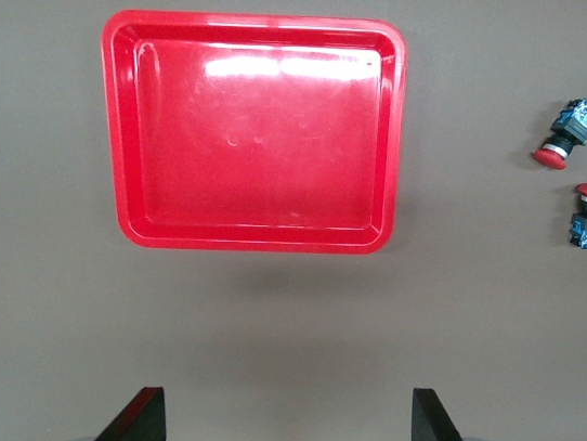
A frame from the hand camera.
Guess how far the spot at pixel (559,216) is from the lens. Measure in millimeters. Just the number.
524
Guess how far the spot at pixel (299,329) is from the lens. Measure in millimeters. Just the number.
578
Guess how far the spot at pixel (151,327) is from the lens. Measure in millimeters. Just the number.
586
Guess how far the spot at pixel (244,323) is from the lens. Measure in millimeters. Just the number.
579
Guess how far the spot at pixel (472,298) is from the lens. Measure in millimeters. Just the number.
557
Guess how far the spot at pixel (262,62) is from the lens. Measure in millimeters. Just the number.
493
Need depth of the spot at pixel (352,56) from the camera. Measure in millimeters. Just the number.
488
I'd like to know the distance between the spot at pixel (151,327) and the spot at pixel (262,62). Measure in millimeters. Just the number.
380
